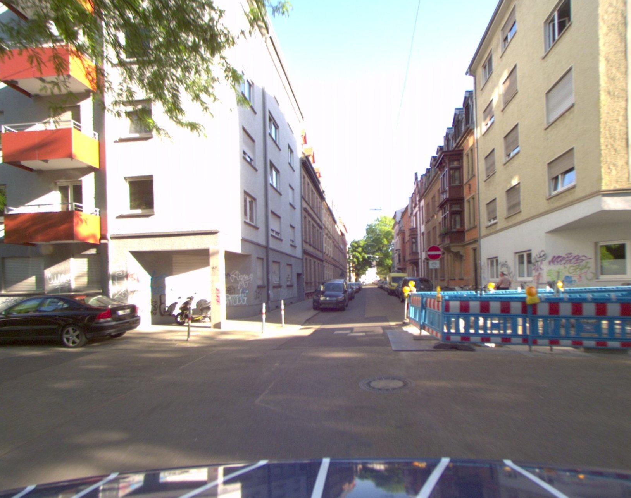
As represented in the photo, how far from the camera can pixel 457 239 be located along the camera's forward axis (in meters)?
25.1

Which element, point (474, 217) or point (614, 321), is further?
point (474, 217)

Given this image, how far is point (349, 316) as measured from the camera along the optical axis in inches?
768

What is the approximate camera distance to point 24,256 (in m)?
13.5

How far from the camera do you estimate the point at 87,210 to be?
43.4ft

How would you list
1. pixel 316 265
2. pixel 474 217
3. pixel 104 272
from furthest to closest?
pixel 316 265 → pixel 474 217 → pixel 104 272

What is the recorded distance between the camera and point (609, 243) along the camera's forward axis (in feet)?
38.9

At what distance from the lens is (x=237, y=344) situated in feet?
33.2

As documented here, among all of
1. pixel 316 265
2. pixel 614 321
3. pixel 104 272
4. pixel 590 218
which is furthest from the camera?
pixel 316 265

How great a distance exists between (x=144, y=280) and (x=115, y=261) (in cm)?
116

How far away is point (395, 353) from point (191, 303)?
330 inches

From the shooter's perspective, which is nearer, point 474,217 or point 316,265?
point 474,217

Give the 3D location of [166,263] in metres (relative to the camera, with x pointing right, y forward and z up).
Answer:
(-5.70, 13.68, -0.61)

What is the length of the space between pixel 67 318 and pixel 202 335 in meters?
3.70

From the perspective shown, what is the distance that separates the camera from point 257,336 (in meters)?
11.4

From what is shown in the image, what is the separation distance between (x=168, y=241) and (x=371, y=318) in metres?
10.3

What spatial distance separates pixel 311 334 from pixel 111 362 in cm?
575

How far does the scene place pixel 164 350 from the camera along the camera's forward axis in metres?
9.45

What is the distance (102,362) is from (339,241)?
181 feet

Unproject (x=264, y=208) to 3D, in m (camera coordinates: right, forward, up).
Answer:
(-2.54, 18.12, 1.97)

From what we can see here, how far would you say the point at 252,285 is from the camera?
15709mm

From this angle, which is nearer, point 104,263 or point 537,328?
point 537,328

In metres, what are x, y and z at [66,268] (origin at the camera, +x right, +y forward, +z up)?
(-9.12, 13.24, -0.79)
